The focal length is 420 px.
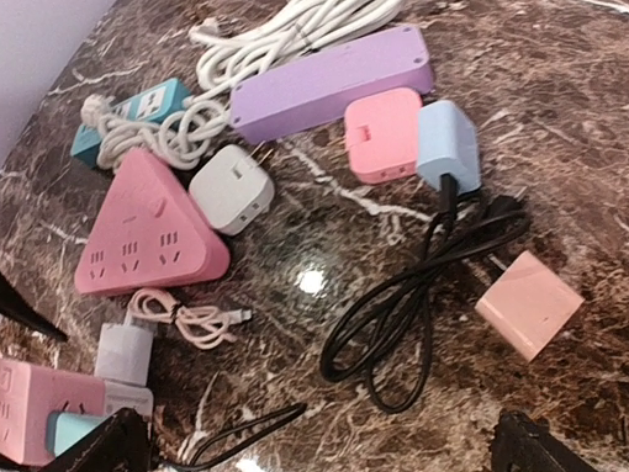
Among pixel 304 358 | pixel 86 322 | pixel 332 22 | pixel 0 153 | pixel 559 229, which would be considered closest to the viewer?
pixel 559 229

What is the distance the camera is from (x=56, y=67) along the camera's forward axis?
0.643 m

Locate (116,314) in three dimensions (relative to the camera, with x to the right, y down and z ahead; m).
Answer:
(-0.173, 0.069, 0.338)

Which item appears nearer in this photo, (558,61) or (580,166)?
(580,166)

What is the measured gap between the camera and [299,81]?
30.7 centimetres

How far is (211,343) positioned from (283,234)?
0.295ft

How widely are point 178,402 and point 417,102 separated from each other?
0.271 metres

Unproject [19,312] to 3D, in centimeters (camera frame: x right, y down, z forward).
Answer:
(-18.0, 4.8, 21.3)

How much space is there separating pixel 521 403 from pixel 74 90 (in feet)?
2.240

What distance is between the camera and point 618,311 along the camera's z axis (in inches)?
7.48

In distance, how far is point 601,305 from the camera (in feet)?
0.642

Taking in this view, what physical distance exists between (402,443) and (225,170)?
23.2 centimetres

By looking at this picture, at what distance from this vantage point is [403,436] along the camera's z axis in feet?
0.705

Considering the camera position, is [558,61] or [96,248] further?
[96,248]

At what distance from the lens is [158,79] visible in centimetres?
45.3

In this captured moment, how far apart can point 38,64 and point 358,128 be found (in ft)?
2.193

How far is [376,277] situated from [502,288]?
0.268 ft

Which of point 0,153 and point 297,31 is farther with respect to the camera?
point 0,153

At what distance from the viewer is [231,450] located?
25.1 cm

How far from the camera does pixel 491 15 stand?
0.297 m

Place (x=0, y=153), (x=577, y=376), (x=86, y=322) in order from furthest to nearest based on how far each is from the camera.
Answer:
(x=0, y=153) > (x=86, y=322) > (x=577, y=376)

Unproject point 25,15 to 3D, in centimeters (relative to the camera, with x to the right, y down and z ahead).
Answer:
(-51.6, -38.7, 55.7)

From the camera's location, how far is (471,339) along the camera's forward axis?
221 mm
